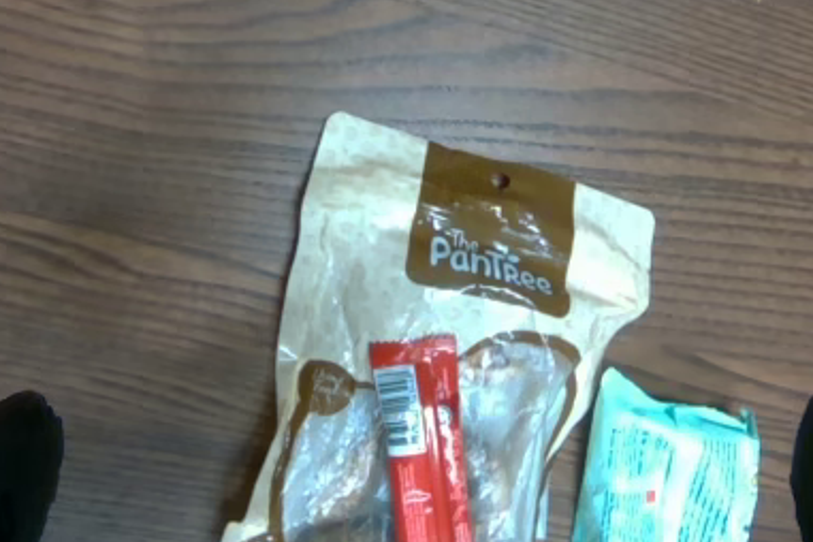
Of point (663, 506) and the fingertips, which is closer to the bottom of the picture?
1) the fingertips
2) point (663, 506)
2) point (663, 506)
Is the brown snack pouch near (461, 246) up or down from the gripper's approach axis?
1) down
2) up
1) down
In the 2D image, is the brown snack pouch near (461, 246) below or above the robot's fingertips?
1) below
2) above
2) above
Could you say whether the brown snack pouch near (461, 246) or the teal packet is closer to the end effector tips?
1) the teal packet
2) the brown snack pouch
2) the brown snack pouch
